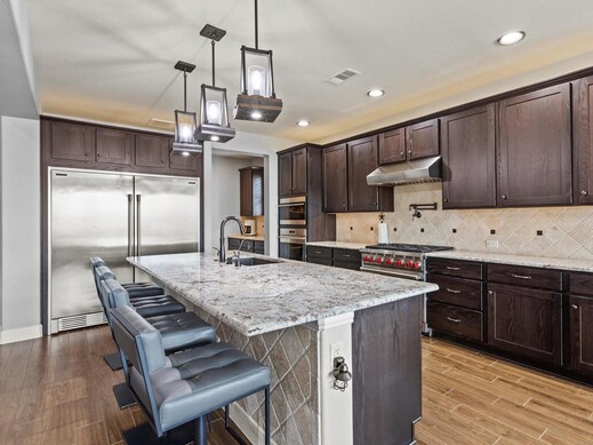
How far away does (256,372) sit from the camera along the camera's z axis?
1542 millimetres

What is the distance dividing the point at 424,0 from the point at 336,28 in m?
0.64

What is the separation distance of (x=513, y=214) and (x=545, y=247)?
0.43 metres

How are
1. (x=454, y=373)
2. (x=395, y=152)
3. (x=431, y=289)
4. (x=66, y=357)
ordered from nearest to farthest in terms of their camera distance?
1. (x=431, y=289)
2. (x=454, y=373)
3. (x=66, y=357)
4. (x=395, y=152)

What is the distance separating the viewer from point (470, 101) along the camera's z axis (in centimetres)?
381

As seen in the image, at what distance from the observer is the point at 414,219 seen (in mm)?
4434

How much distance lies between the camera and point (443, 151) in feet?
12.4

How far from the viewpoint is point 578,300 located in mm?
2476

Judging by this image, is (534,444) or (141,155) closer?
(534,444)

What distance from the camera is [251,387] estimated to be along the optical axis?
60.0 inches

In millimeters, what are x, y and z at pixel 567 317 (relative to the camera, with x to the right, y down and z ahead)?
(2054, 719, 2548)

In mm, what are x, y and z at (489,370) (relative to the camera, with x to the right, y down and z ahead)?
(1596, 1216, 2823)

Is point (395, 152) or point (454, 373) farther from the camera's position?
point (395, 152)

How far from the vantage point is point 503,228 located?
349 cm

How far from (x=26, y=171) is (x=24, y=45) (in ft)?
6.67

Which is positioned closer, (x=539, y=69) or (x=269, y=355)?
(x=269, y=355)

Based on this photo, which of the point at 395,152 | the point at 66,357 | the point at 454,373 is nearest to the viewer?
the point at 454,373

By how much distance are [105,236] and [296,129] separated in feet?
10.0

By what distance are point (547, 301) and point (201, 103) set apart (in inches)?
118

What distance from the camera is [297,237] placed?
554cm

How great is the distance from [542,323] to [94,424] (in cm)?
325

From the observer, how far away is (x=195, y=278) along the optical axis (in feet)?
7.41

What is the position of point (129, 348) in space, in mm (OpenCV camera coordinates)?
(-635, 482, 1411)
